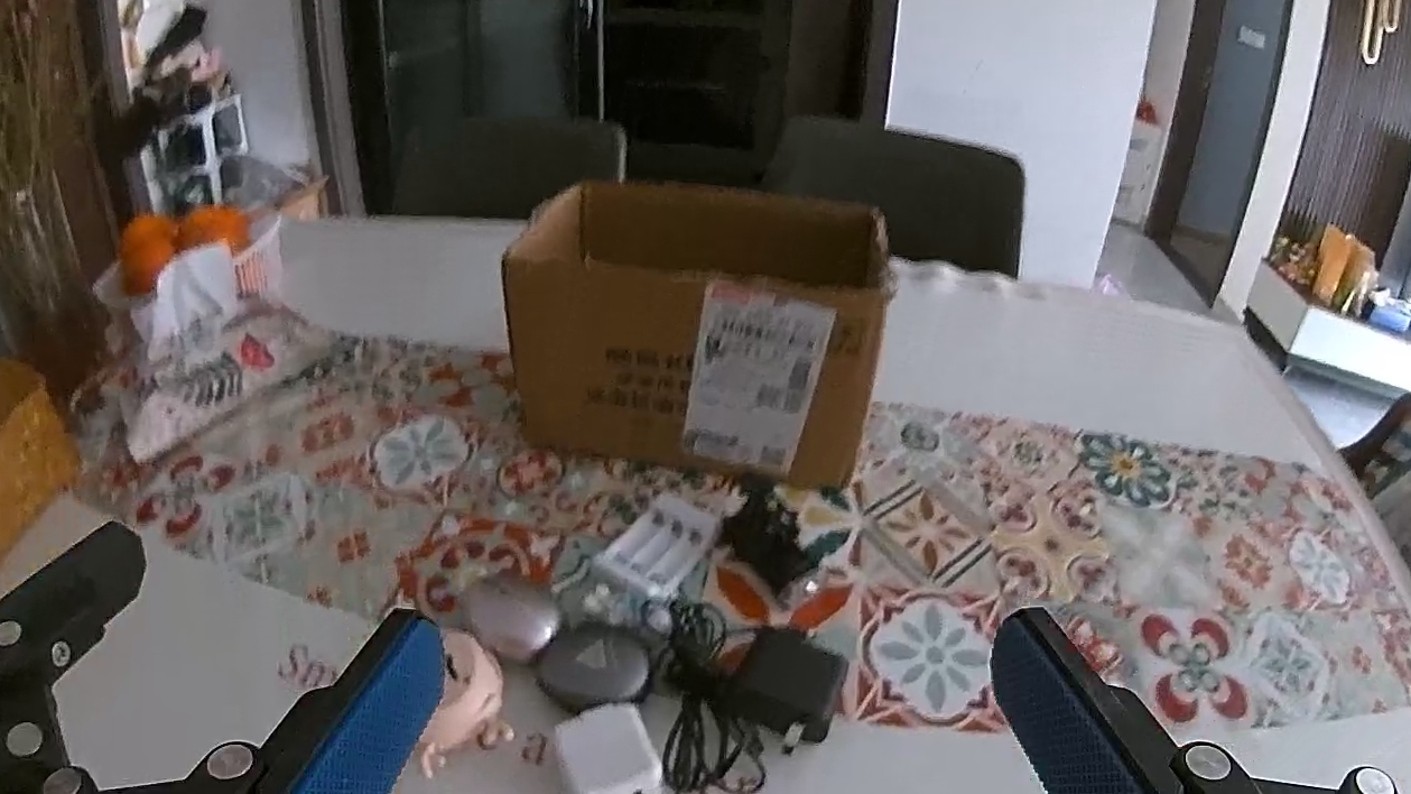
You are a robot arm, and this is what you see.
Query: To get to the patterned tile runner at (1045, 546) in this view, which way must the white battery charger at (655, 546) slide, left or right?
Result: right
Query: quick one: in the image, would the open cardboard box at (664, 367) go down or up to get to the patterned tile runner at (1045, 546)?
Result: down
Query: What should the robot do to move the white cube adapter at (604, 762) to where the white battery charger at (655, 546) is? Give the distances along the camera's left/right, up/down and forward/back. (in cm)
Result: 1.3 cm to the right, then 7.7 cm up, then 13.5 cm forward
Query: With the patterned tile runner at (1045, 546) as the reference, is the open cardboard box at (664, 367) to its left or right in the image?
Result: left
Query: The white cube adapter at (604, 762) doesn't move, so does the open cardboard box at (664, 367) have to travel farther from the camera or closer to the camera to get to it?
Result: closer
Query: Is the open cardboard box at (664, 367) narrow enough to go between the gripper's fingers at their full opening of 42 cm? Write 1 for yes and 0 for no.
Result: 1
Query: If the gripper picked up the patterned tile runner at (1045, 546), would it bring it closer to the camera or farther from the camera to place it at the white cube adapter at (604, 762)?
Result: closer
